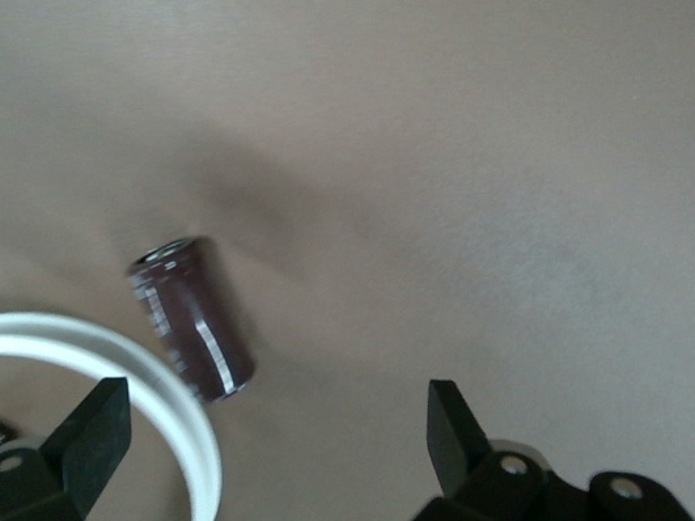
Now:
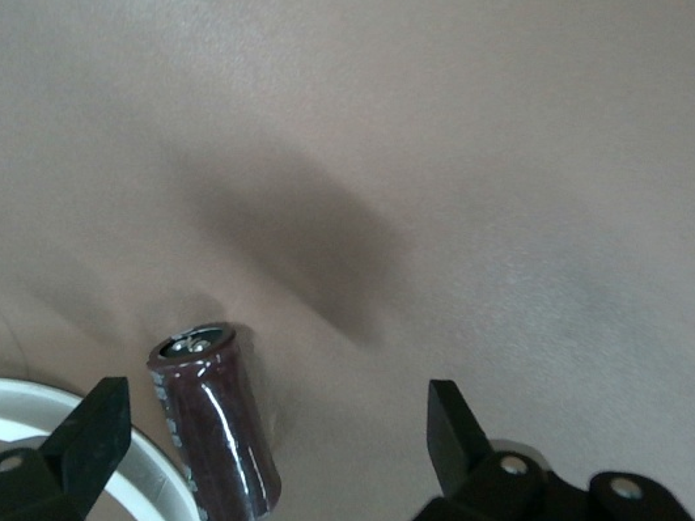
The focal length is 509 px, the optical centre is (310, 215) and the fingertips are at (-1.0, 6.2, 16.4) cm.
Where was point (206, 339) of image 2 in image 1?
[175, 247]
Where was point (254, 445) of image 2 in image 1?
[226, 334]
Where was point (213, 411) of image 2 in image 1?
[188, 303]
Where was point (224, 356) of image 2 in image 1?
[191, 257]
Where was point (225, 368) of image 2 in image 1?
[193, 269]
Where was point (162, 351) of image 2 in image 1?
[139, 261]
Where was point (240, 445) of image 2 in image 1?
[215, 329]
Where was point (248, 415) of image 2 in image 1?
[219, 307]
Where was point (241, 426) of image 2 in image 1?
[213, 317]
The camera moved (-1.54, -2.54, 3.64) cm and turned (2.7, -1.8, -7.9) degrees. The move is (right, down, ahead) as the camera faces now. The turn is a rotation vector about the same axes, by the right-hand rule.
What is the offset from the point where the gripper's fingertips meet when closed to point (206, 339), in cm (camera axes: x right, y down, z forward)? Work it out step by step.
Match in image 1: (175, 247)
Lens distortion: small
Without the rotation = (175, 247) rotated by (-2.7, 1.8, 7.9) degrees = (187, 253)
Shift in y = 253 − 339 = -86 px
Pixels from centre = 253 − 215 = 38 px
Depth = (focal length × move down − pixels from centre × move ahead) ÷ shift = (509 × (-2.54) − 38 × 3.64) ÷ (-86) = (-1292.86 − 138.32) ÷ (-86) = -1431.18 ÷ (-86) = 16.6 cm
Right of the camera = (x − centre x) × depth ÷ focal length = (206 − 310) × 16.6 ÷ 509 = -3.4 cm
Down from the camera = (y − centre y) × depth ÷ focal length = (339 − 215) × 16.6 ÷ 509 = 4.0 cm
From the fingertips = (right, down, depth) − fingertips = (-3.4, 4.0, 16.6) − (-1.0, 6.2, 16.4) = (-2.4, -2.2, 0.2) cm
Between the fingers? no
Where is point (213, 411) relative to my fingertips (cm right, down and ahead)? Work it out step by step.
Match in image 1: (188, 303)
Lens distortion: small
Without the rotation = (188, 303) rotated by (-2.7, 1.8, 7.9) degrees = (191, 310)
Shift in y = 310 − 411 = -101 px
Pixels from centre = 310 − 215 = 95 px
Depth = (focal length × move down − pixels from centre × move ahead) ÷ shift = (509 × (-2.54) − 95 × 3.64) ÷ (-101) = (-1292.86 − 345.8) ÷ (-101) = -1638.66 ÷ (-101) = 16.2 cm
Right of the camera = (x − centre x) × depth ÷ focal length = (213 − 310) × 16.2 ÷ 509 = -3.1 cm
Down from the camera = (y − centre y) × depth ÷ focal length = (411 − 215) × 16.2 ÷ 509 = 6.2 cm
From the fingertips = (right, down, depth) − fingertips = (-3.1, 6.2, 16.2) − (-1.0, 6.2, 16.4) = (-2.1, 0.0, -0.2) cm
Between the fingers? maybe
